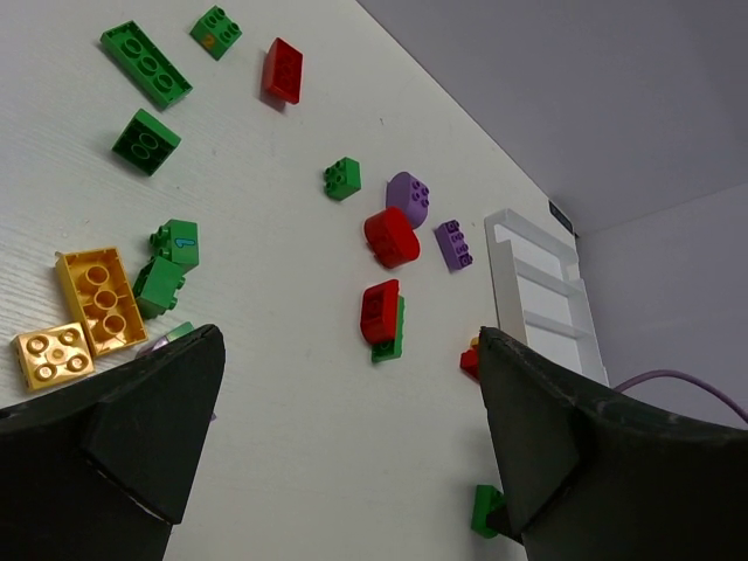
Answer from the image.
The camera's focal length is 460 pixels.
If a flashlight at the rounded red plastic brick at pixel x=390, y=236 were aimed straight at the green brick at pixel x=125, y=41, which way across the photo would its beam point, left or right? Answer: Left
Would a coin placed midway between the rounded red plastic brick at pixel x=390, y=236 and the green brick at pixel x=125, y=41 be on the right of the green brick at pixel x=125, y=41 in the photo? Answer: Yes
